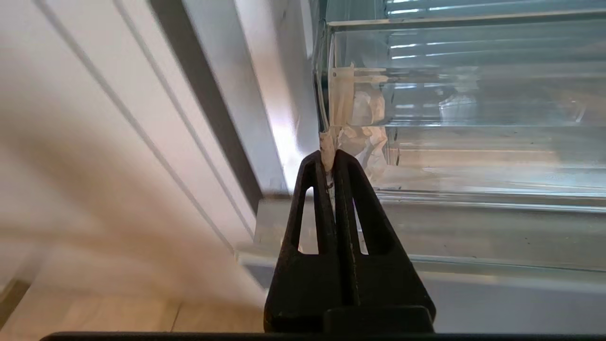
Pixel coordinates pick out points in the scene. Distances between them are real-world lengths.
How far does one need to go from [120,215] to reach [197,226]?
10.3cm

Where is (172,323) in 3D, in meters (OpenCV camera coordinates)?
(-0.420, 0.497, 0.980)

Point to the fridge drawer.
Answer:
(473, 157)

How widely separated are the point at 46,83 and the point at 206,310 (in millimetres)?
918

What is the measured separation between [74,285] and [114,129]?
794 millimetres

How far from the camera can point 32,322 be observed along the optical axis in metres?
1.019

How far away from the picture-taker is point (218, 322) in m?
0.974

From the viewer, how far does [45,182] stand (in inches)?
14.16

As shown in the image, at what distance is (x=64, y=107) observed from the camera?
0.250 meters

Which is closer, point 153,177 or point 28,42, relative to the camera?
point 28,42

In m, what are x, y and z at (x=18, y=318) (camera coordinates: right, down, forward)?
(-0.951, 0.503, 1.031)

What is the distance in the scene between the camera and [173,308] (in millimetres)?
995

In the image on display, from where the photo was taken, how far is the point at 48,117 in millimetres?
262

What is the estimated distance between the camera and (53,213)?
1.418ft

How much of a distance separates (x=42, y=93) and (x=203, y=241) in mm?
300

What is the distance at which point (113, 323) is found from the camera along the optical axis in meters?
0.997
